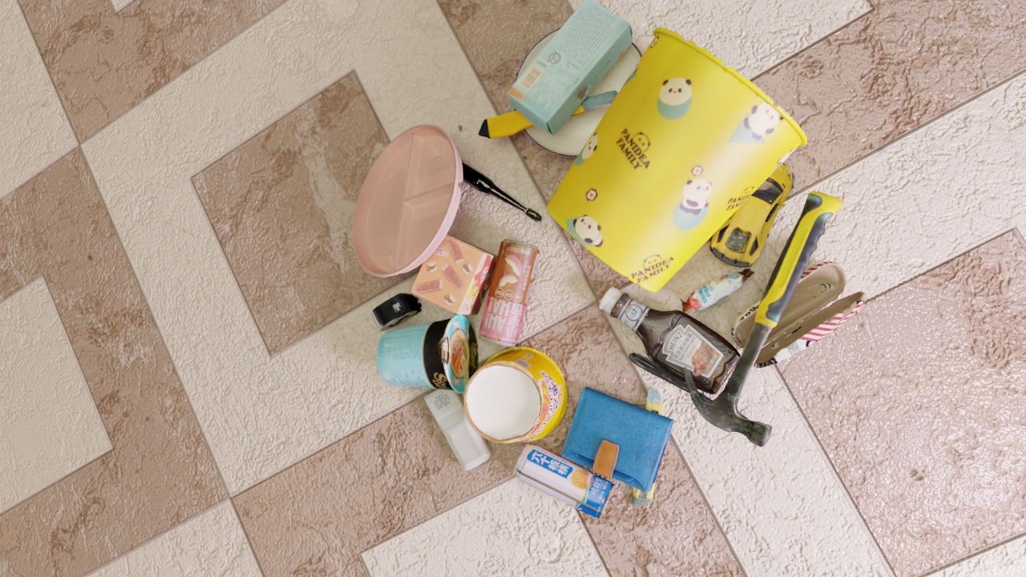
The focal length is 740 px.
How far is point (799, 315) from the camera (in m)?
0.905
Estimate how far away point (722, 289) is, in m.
0.968
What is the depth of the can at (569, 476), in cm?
101.5
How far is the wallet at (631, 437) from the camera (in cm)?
100.2
